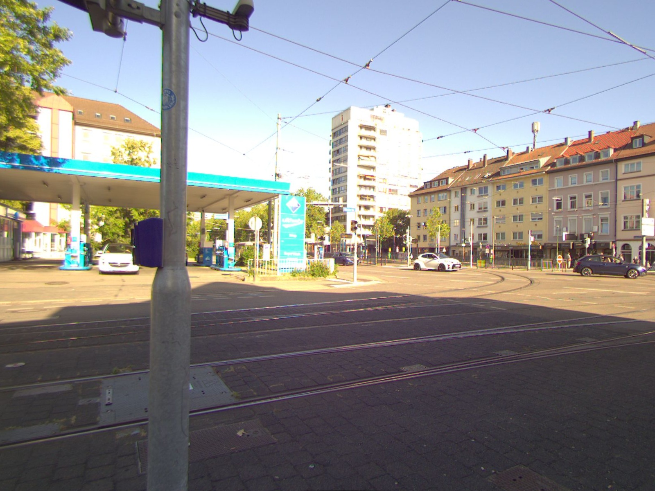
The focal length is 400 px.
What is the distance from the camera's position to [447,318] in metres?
7.70

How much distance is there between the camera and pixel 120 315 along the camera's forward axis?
8.05 m

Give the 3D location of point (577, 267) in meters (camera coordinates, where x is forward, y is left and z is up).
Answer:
(25.65, -16.37, -1.40)

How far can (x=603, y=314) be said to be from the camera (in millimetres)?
8568

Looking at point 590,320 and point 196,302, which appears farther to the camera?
point 196,302

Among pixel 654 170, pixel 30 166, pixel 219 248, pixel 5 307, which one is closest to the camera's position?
pixel 5 307

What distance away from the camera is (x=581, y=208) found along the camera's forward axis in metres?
56.9

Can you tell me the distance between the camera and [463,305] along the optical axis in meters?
9.73

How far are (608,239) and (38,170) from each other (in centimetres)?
6137

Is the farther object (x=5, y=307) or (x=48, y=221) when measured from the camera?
(x=48, y=221)

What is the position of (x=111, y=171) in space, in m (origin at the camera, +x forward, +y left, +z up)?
(20.16, 10.45, 3.47)

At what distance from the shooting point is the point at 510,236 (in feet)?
222

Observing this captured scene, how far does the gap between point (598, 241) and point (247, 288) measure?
5575 centimetres

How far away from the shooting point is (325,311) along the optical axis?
8.61 metres

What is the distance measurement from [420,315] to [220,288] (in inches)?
342

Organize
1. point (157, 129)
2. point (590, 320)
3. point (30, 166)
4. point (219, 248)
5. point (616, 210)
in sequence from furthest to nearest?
point (616, 210) → point (219, 248) → point (30, 166) → point (590, 320) → point (157, 129)

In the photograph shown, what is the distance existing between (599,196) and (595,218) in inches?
123

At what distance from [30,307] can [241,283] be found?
23.7 ft

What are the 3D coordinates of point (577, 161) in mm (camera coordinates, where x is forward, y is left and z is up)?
(56957, -36239, 11677)

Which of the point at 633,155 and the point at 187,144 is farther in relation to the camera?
the point at 633,155

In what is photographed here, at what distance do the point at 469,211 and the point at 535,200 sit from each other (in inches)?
543

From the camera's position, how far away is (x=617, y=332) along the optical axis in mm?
6816

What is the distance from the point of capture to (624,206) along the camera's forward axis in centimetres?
5194
